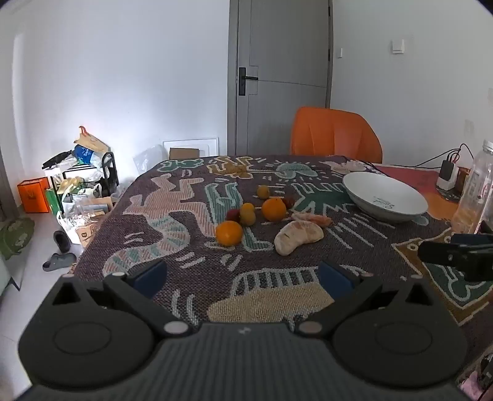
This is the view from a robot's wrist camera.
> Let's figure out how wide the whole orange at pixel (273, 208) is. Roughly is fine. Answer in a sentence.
The real-world width of the whole orange at pixel (273, 208) is close to 39 millimeters.
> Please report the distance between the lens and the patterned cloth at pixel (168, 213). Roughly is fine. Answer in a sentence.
The estimated depth of the patterned cloth at pixel (168, 213) from the camera is 387 millimeters.
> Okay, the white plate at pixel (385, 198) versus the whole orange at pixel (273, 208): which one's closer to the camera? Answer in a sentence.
Of the white plate at pixel (385, 198) and the whole orange at pixel (273, 208), the one in front from the camera's view is the whole orange.
